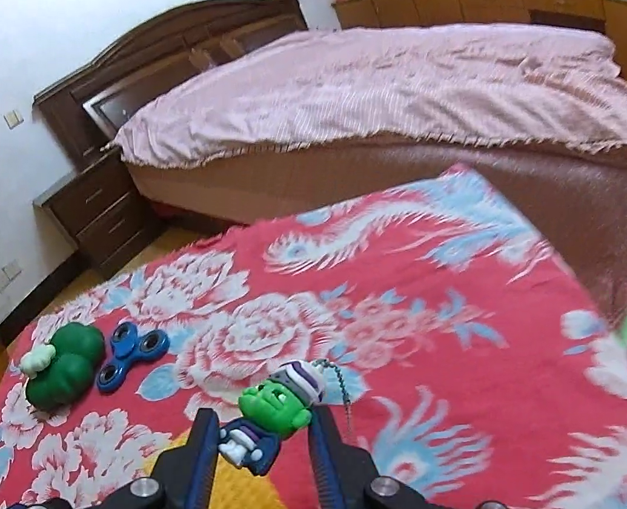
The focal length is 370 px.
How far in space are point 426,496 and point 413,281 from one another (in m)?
0.145

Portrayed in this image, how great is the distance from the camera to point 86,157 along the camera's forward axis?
163.7 cm

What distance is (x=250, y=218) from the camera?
3.913 feet

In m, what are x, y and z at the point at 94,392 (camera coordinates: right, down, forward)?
(-0.177, 0.108, 0.249)

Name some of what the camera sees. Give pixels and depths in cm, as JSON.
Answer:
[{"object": "red floral cloth", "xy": [471, 388], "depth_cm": 17.6}, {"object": "pink cover", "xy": [382, 91], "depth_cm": 80.4}]

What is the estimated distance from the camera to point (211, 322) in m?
0.276

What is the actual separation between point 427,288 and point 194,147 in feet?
3.658

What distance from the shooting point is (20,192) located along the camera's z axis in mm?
1445

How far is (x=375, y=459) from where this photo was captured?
0.160 metres

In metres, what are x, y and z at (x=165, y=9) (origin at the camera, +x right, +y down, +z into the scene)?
(-0.823, -1.589, 1.831)

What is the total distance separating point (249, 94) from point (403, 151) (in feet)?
2.742

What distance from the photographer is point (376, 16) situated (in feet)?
8.913

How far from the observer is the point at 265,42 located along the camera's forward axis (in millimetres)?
2304

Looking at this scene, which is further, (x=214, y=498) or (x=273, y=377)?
(x=214, y=498)

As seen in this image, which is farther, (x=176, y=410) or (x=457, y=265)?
(x=457, y=265)

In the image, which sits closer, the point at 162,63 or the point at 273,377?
the point at 273,377

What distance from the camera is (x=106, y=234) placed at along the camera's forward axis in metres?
1.544

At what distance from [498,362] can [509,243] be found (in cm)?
11.0
